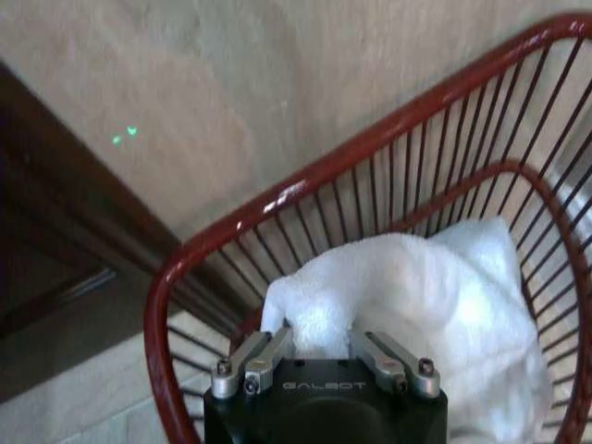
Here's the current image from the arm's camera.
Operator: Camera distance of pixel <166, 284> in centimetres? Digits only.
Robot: 24.5
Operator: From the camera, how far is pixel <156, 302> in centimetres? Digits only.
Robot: 23.7
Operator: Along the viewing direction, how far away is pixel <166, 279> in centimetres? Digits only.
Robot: 24.5
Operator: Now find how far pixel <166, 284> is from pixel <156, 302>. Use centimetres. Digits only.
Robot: 1.3
